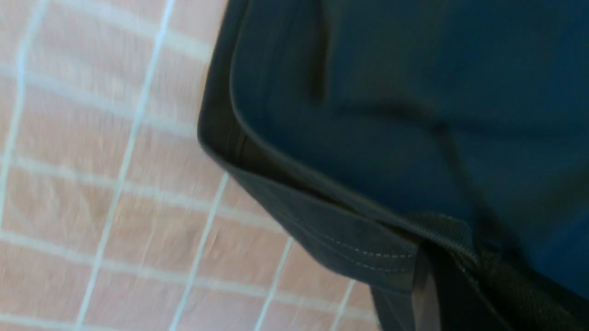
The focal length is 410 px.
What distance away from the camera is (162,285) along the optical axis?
224mm

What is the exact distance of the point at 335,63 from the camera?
197mm

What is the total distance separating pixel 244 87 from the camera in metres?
0.197

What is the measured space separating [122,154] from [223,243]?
70 mm

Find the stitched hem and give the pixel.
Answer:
(349, 248)

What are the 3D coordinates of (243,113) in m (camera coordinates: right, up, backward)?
(-0.025, 0.027, -0.198)

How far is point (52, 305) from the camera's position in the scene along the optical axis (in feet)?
0.700

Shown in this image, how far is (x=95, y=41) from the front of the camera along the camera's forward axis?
0.185 metres

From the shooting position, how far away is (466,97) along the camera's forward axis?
0.209m

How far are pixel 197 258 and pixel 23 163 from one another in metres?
0.094

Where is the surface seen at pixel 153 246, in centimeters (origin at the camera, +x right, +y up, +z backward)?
(-7.4, -4.0, -21.7)

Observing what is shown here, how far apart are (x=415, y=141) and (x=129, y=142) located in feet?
0.456

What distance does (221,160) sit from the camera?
0.672 ft

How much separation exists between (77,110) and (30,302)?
0.102 meters

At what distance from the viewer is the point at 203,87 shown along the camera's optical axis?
0.662 feet
